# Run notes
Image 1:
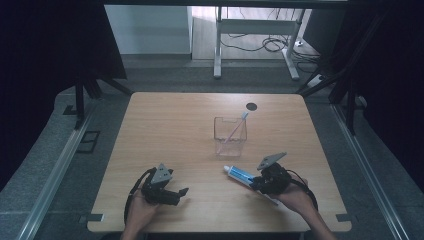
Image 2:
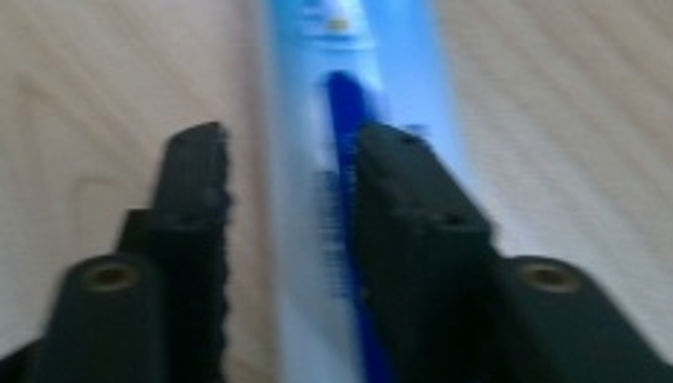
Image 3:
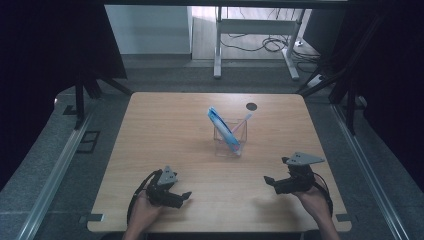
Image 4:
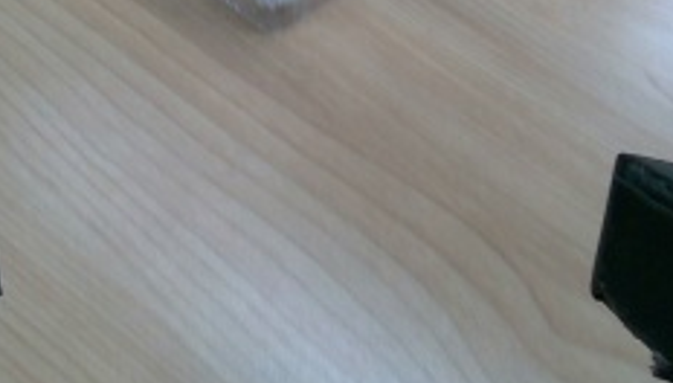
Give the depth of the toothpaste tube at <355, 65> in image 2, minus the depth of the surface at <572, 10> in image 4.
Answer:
-0.138 metres
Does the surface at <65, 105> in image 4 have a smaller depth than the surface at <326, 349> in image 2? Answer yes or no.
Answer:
no
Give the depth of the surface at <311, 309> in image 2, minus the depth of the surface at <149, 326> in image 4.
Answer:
-0.068 metres
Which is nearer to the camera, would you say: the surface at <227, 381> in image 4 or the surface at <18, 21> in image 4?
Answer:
the surface at <227, 381> in image 4
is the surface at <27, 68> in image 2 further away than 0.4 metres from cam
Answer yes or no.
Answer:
no
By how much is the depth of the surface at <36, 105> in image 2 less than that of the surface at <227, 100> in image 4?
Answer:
0.072 metres
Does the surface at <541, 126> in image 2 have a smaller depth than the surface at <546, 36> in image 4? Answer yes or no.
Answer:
yes
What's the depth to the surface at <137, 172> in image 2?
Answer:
0.146 metres
